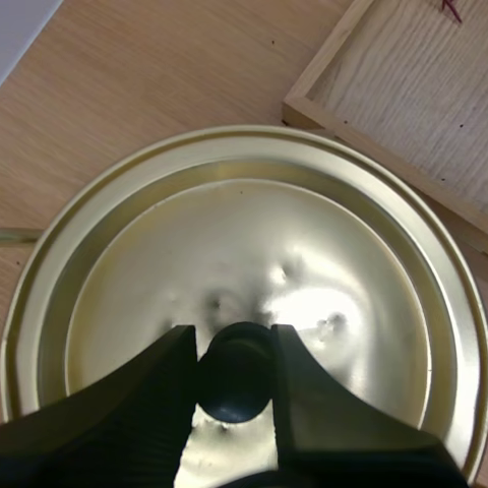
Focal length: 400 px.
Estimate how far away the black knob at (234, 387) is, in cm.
12.0
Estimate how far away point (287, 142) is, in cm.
14.0
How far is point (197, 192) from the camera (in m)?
0.15
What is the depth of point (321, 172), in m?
0.14
